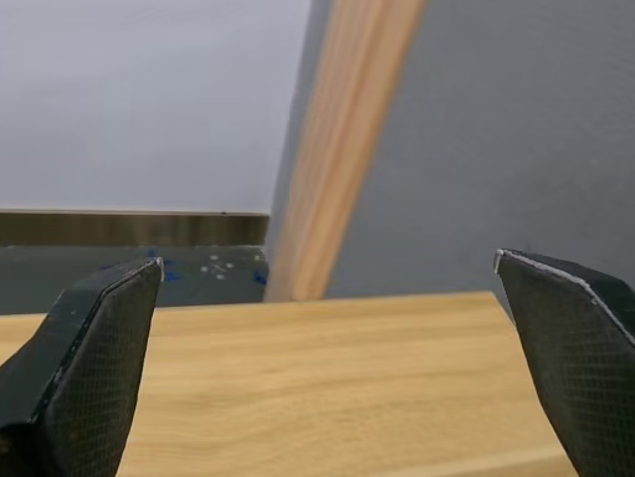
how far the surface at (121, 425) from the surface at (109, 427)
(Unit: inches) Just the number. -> 0.2
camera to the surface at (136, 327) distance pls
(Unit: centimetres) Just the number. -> 8.7
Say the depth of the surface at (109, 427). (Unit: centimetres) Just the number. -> 7.4
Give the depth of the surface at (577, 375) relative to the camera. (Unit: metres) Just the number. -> 0.080
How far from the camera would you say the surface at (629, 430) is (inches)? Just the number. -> 2.7
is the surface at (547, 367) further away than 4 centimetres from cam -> Yep.
